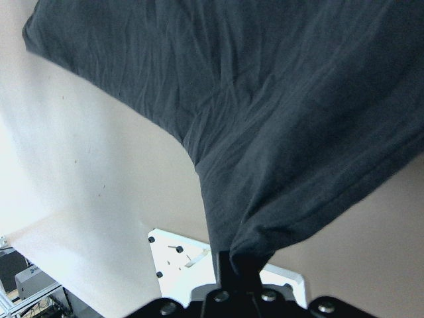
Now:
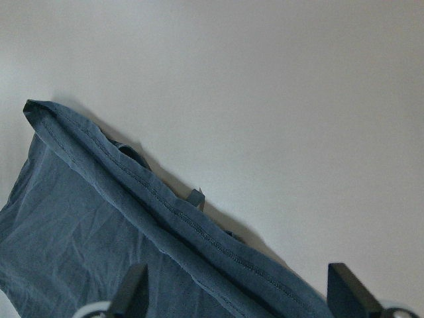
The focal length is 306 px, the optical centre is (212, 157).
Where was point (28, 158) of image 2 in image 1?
out of view
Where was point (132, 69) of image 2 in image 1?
out of view
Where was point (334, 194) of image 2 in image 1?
out of view
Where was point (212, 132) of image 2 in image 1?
out of view
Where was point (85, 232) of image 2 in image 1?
out of view
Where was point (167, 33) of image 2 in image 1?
out of view
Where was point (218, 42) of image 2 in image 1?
out of view
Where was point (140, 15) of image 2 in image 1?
out of view
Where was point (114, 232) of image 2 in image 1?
out of view
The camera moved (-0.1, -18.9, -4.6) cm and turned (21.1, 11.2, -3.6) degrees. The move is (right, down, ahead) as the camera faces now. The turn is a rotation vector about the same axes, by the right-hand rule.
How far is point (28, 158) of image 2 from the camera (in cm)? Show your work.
Same point in image 1: out of view, so can't triangulate
Depth ≈ 52.1 cm
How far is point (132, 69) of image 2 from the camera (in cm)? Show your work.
Same point in image 1: out of view, so can't triangulate
Depth ≈ 44.0 cm
